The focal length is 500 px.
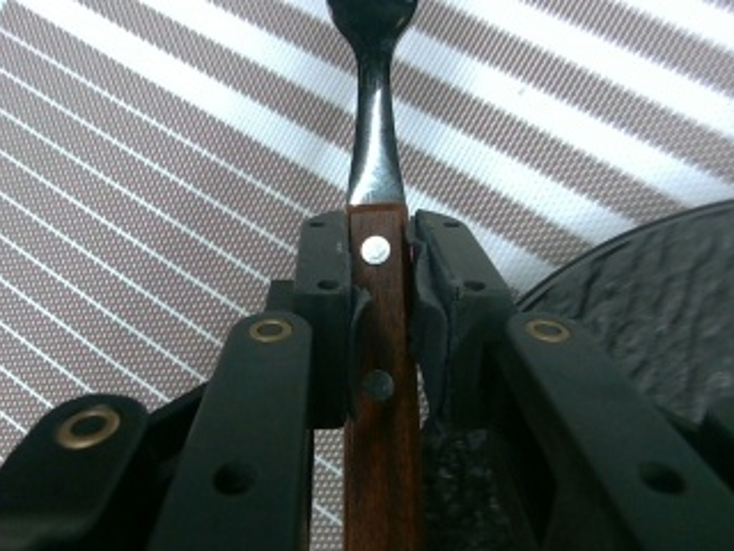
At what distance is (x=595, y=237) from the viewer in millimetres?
148

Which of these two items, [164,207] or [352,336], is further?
[164,207]

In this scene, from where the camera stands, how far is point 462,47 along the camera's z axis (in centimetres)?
15.7

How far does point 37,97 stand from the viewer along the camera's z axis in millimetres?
177

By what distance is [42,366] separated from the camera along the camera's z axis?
16.6cm

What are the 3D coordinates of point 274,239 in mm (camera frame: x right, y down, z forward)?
(-30, -11, 159)

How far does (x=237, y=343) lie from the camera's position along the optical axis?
0.072 meters

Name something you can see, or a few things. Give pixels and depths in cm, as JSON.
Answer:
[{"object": "fork", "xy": [372, 173], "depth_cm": 11.0}, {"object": "striped placemat", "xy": [90, 207], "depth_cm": 16.9}]

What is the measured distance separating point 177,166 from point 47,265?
0.059 meters

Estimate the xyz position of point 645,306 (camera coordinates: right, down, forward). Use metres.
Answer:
(0.070, 0.008, 0.127)

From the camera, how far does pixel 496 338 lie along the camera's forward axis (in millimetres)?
81

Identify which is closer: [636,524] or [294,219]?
[636,524]

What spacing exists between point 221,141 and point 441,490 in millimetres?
126

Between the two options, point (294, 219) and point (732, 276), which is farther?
point (294, 219)

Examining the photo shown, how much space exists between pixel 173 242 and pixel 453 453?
110 mm

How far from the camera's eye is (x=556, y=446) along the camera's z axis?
0.060m

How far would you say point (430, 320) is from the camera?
0.283 ft

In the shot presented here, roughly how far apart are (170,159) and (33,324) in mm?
76
